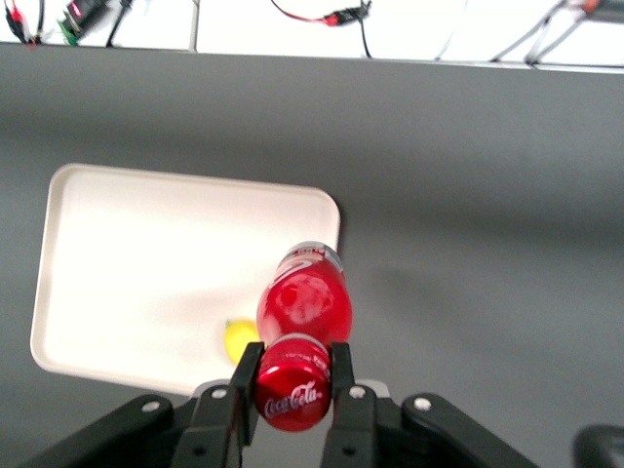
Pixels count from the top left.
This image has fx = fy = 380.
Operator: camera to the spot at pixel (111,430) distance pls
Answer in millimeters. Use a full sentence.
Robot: The z-distance from the camera to the spot at pixel (111,430) is 93 mm.
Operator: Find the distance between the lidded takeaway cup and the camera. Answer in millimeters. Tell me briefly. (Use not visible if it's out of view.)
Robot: not visible
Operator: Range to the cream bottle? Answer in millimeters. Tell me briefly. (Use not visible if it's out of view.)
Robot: not visible
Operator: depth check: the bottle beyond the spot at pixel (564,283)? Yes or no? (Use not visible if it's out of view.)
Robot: no
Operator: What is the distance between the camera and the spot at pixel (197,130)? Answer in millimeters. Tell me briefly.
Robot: The depth at the spot at pixel (197,130) is 478 mm.
